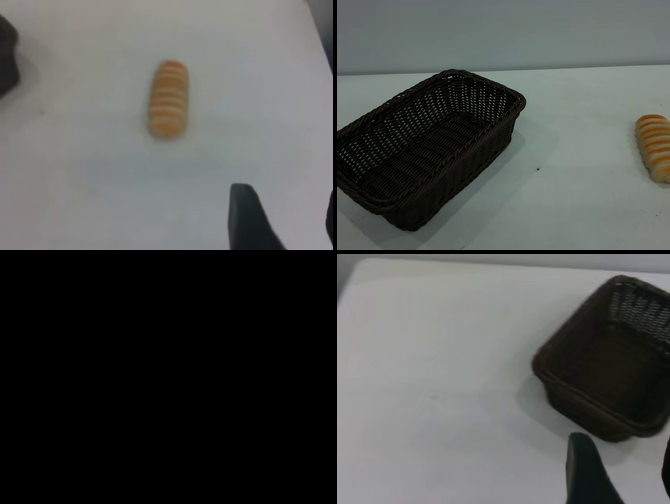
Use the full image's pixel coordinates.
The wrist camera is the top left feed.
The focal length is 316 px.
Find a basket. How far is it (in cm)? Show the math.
Pixel: (8, 58)
Edges: (9, 22), (9, 90)
Apparent size = 90 − 22 = 68 px
True size ≈ 11.3 cm
Depth = focal length × true size / apparent size = 316 × 11.3 / 68 = 52.5 cm
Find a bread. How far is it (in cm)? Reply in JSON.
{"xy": [167, 100], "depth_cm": 50.0}
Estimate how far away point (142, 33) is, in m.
0.63
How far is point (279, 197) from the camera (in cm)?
46.3
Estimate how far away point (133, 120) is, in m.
0.53
